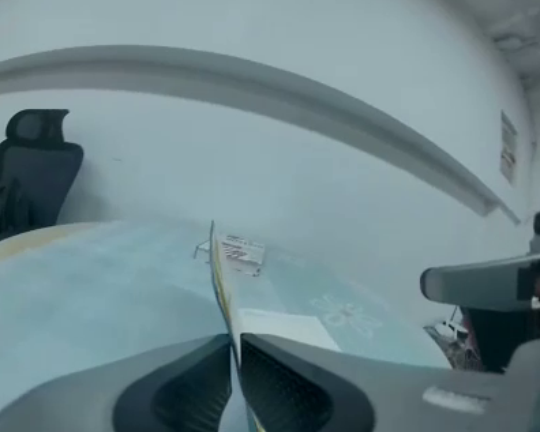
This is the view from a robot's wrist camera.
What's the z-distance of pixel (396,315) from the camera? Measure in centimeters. 46.0 cm
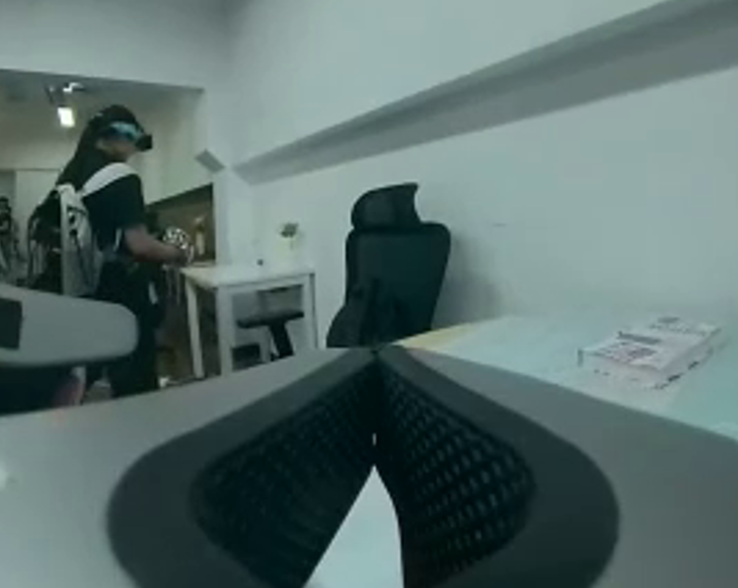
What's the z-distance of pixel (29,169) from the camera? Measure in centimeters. 450.9 cm
